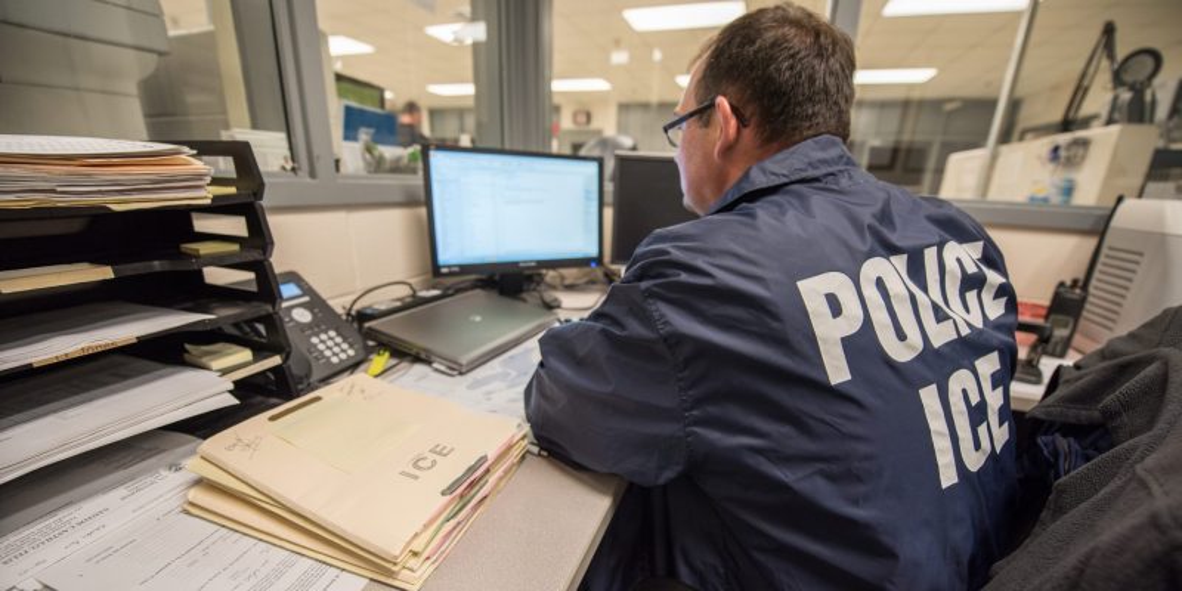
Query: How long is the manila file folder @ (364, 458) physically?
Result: 32.6 centimeters
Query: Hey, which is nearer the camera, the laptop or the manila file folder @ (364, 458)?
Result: the manila file folder
